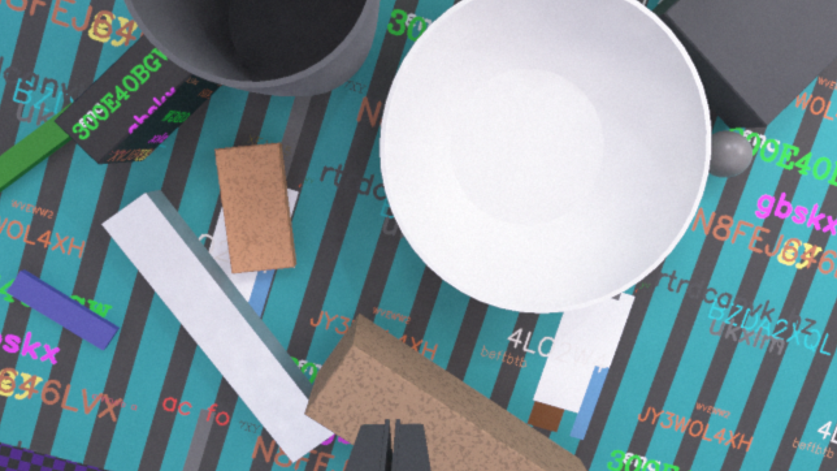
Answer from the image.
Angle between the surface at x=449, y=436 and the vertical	90°
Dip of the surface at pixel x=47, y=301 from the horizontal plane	0°
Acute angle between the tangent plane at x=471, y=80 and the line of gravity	63°
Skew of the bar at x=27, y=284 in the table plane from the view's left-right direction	35°
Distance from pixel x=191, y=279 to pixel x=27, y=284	9.4 cm
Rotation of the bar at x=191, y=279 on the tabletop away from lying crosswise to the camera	55°
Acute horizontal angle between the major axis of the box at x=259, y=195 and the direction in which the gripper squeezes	86°
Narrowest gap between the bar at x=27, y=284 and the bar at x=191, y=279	3.8 cm
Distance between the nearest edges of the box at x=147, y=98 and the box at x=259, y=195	2.3 cm
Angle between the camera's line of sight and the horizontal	79°
